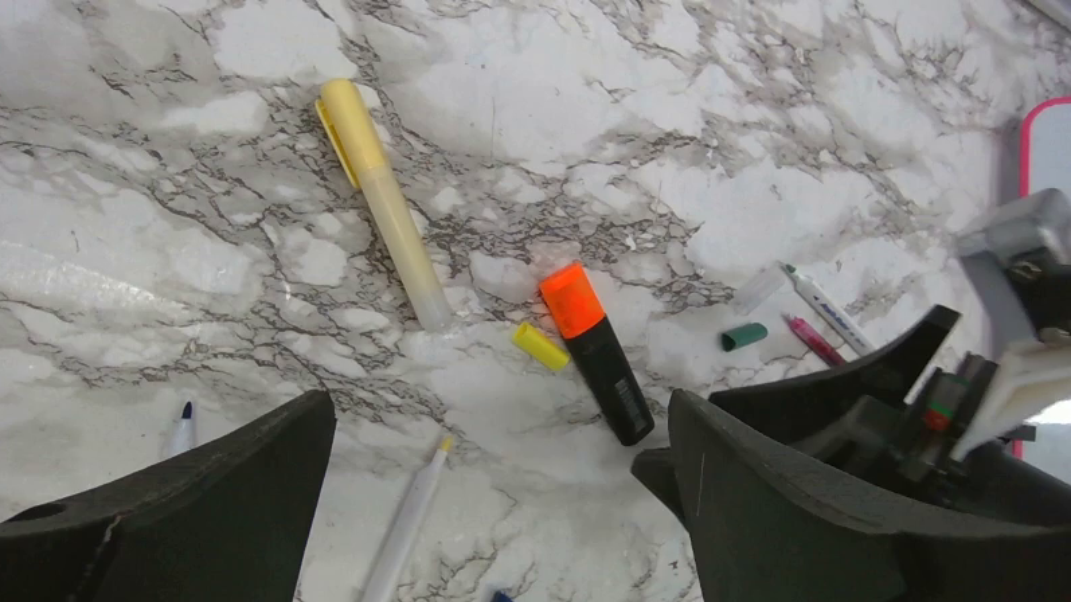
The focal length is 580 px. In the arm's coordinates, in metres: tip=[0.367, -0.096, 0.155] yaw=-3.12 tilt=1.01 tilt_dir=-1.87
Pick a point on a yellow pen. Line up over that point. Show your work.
Yellow pen: at (382, 202)
Spot straight below the gripper: (377, 385)
Gap right in the image ≈ -0.004 m
Gap up in the image ≈ 0.081 m
Image right, in the arm's axes = (cos(yaw), sin(yaw)) = (cos(-3.12), sin(-3.12)) = (-1.000, -0.022)
Image up, in the arm's axes = (-sin(yaw), cos(yaw)) = (0.022, -1.000)
Move = gap right × image right + gap up × image up = -0.004 × (-1.000, -0.022) + 0.081 × (0.022, -1.000) = (0.006, -0.081) m
Goal = tip + move = (0.367, -0.096) + (0.006, -0.081) = (0.373, -0.177) m
Length of the move = √(0.006² + (-0.081)²) = 0.081 m
Lined up before the move (within 0.02 m)? 0.081 ≥ 0.02, so no
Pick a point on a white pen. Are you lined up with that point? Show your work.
White pen: at (828, 307)
Spot straight below the gripper: (377, 385)
Gap right in the image ≈ 0.306 m
Gap up in the image ≈ 0.049 m
Image right, in the arm's axes = (cos(yaw), sin(yaw)) = (cos(-3.12), sin(-3.12)) = (-1.000, -0.022)
Image up, in the arm's axes = (-sin(yaw), cos(yaw)) = (0.022, -1.000)
Move = gap right × image right + gap up × image up = 0.306 × (-1.000, -0.022) + 0.049 × (0.022, -1.000) = (-0.305, -0.056) m
Goal = tip + move = (0.367, -0.096) + (-0.305, -0.056) = (0.062, -0.152) m
Length of the move = √((-0.305)² + (-0.056)²) = 0.310 m
Lined up (within 0.02 m)? 0.310 ≥ 0.02, so no
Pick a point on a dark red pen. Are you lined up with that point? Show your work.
Dark red pen: at (813, 340)
Spot straight below the gripper: (377, 385)
Gap right in the image ≈ 0.295 m
Gap up in the image ≈ 0.026 m
Image right, in the arm's axes = (cos(yaw), sin(yaw)) = (cos(-3.12), sin(-3.12)) = (-1.000, -0.022)
Image up, in the arm's axes = (-sin(yaw), cos(yaw)) = (0.022, -1.000)
Move = gap right × image right + gap up × image up = 0.295 × (-1.000, -0.022) + 0.026 × (0.022, -1.000) = (-0.294, -0.032) m
Goal = tip + move = (0.367, -0.096) + (-0.294, -0.032) = (0.073, -0.128) m
Length of the move = √((-0.294)² + (-0.032)²) = 0.296 m
Lined up (within 0.02 m)? 0.296 ≥ 0.02, so no
